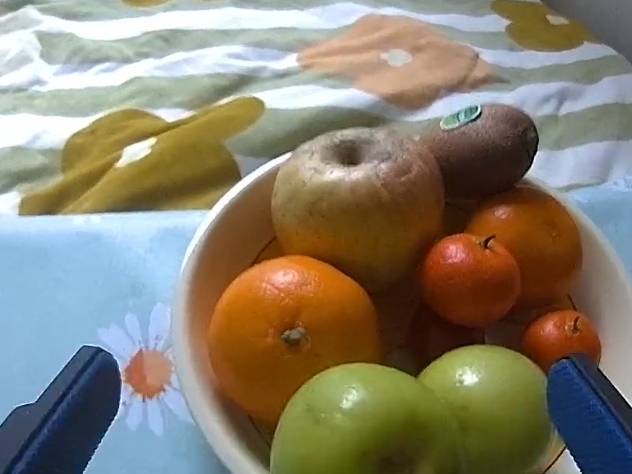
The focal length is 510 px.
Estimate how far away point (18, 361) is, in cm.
18.5
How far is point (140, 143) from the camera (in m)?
0.546
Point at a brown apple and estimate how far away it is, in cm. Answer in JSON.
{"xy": [357, 205], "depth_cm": 18.2}
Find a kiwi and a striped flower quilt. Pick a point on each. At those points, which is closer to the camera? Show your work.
Kiwi: at (483, 152), depth ~ 20.9 cm
Striped flower quilt: at (92, 66), depth ~ 67.9 cm
Compare the depths: 20.9 < 67.9
Answer: kiwi
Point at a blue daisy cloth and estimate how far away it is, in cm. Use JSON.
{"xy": [27, 296], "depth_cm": 20.9}
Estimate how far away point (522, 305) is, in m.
0.201
